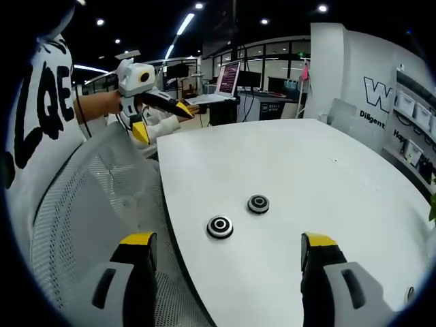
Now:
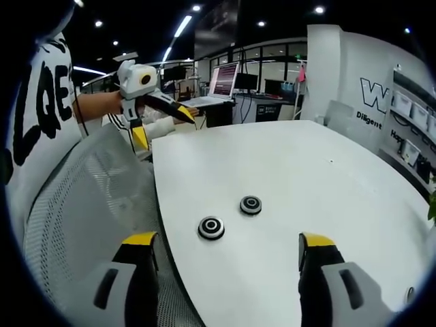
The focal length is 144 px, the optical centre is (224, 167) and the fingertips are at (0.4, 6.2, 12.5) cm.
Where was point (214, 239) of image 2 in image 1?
[223, 238]
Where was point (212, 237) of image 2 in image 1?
[221, 236]
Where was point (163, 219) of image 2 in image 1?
[170, 217]
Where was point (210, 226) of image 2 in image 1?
[219, 225]
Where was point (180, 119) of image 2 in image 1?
[181, 116]
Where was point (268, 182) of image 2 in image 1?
[274, 181]
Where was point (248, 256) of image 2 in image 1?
[256, 255]
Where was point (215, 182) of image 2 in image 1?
[222, 181]
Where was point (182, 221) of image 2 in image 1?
[190, 220]
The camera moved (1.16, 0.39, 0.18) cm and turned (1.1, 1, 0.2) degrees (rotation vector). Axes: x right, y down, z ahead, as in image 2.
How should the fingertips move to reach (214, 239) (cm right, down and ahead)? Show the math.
In image 1: (223, 238)
Lens distortion: small
Without the rotation = (223, 238) rotated by (-1.1, -1, -0.2) degrees = (221, 241)
Parallax in x = 221 - 214 = 7 px, too small to triangulate
Depth ~ 21.8 cm
Right of the camera ~ -1.6 cm
Down from the camera ~ 12.0 cm
From the fingertips = (right, down, depth) - fingertips = (-1.6, 12.0, 21.8) - (0.4, 6.2, 12.5) = (-2.0, 5.8, 9.3) cm
Between the fingers? no
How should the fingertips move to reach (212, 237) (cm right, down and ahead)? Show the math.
In image 1: (221, 236)
Lens distortion: small
Without the rotation = (221, 236) rotated by (-1.1, -1, -0.2) degrees = (219, 239)
Parallax in x = 219 - 212 = 7 px, too small to triangulate
Depth ~ 21.2 cm
Right of the camera ~ -1.9 cm
Down from the camera ~ 11.3 cm
From the fingertips = (right, down, depth) - fingertips = (-1.9, 11.3, 21.2) - (0.4, 6.2, 12.5) = (-2.3, 5.1, 8.7) cm
Between the fingers? no
